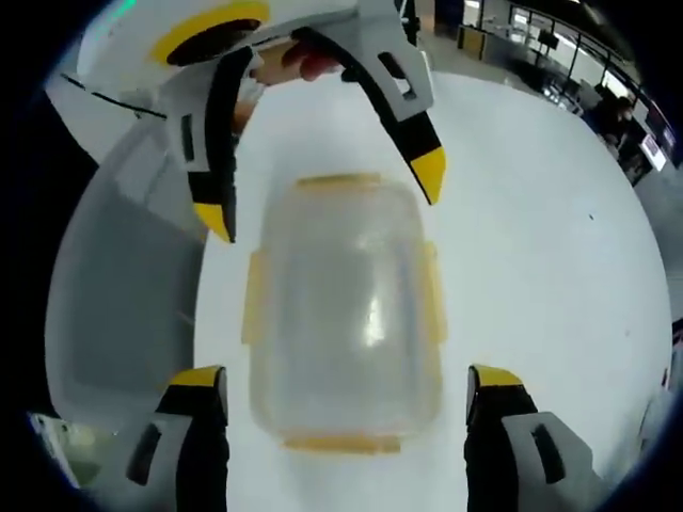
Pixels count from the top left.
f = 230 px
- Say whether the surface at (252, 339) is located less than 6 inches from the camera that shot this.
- nope
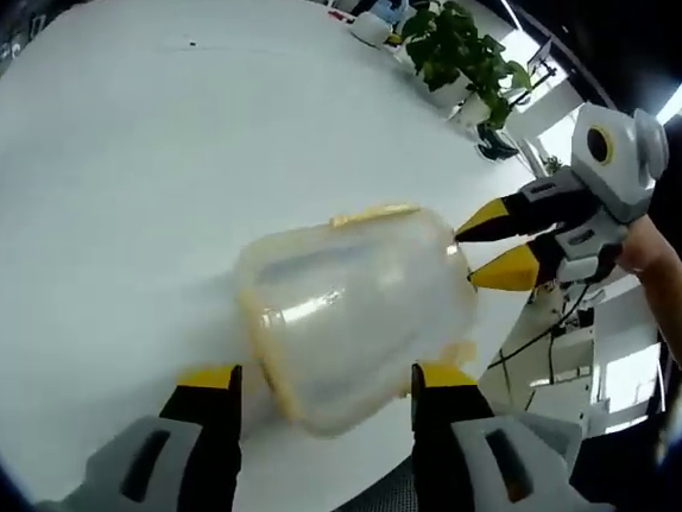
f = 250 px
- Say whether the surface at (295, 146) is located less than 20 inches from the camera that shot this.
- yep
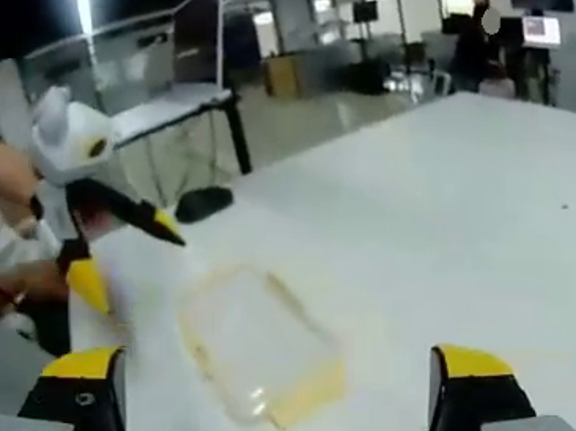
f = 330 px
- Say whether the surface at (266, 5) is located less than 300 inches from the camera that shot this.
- yep
